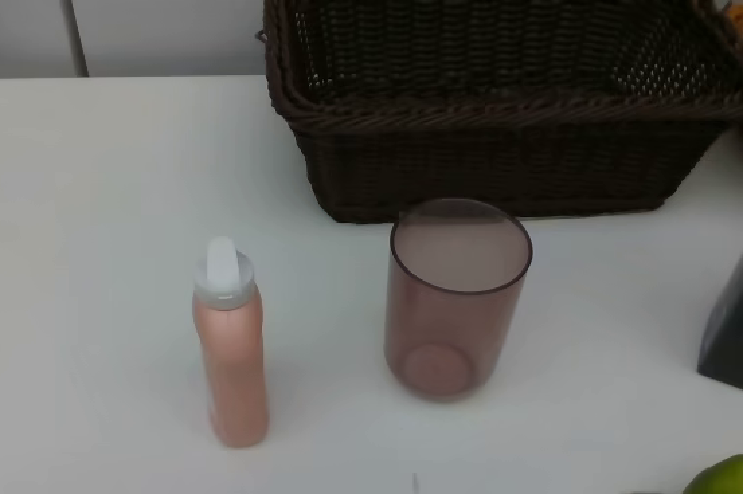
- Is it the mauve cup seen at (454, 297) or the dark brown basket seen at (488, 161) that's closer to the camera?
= mauve cup
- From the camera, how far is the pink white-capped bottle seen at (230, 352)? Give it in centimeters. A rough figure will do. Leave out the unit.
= 38
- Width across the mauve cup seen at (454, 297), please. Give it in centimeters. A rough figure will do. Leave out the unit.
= 6
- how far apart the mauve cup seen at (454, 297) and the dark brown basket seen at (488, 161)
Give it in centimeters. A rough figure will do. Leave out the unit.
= 15
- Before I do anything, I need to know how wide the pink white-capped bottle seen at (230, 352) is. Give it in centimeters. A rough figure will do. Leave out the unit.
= 3
